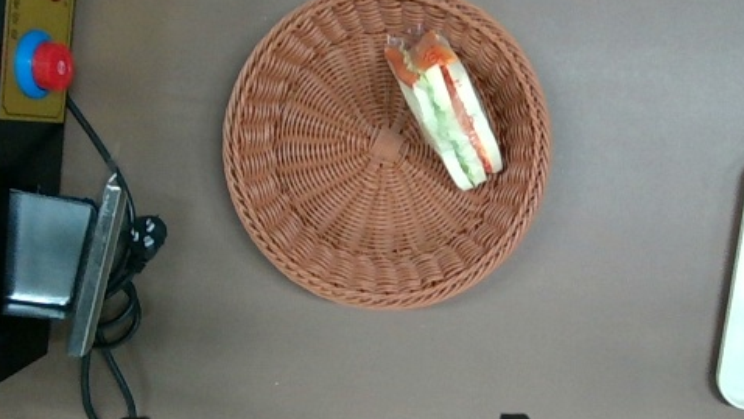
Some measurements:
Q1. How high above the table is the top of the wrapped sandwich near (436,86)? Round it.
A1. About 0.13m

